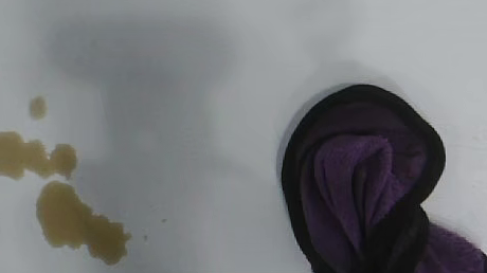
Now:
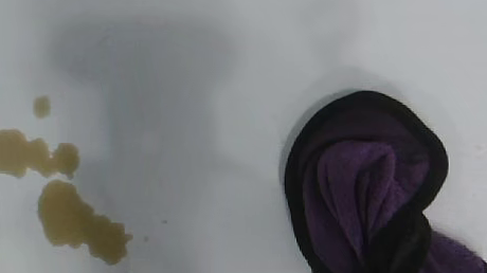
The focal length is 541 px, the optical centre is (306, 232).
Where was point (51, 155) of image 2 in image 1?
[48, 156]
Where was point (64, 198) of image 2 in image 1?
[62, 199]
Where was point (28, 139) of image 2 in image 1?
[25, 140]
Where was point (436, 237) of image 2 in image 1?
[435, 230]
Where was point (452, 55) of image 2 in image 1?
[447, 46]
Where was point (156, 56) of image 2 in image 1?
[150, 55]
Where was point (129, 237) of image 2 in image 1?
[128, 237]
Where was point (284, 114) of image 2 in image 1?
[280, 110]
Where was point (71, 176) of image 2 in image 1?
[69, 176]
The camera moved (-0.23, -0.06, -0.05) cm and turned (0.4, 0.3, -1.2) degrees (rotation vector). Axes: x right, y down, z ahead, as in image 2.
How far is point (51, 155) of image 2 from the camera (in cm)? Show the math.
In image 1: (48, 156)
Lens distortion: small
Without the rotation = (48, 156) rotated by (-0.4, -0.3, 1.2) degrees = (46, 154)
Shift in x = 46 - 51 = -5 px, too small to triangulate
Estimated depth ~ 31.3 cm
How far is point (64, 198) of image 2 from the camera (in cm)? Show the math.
In image 1: (62, 199)
Lens distortion: small
Without the rotation = (62, 199) rotated by (-0.4, -0.3, 1.2) degrees = (59, 198)
Shift in x = 59 - 64 = -5 px, too small to triangulate
Estimated depth ~ 31.3 cm
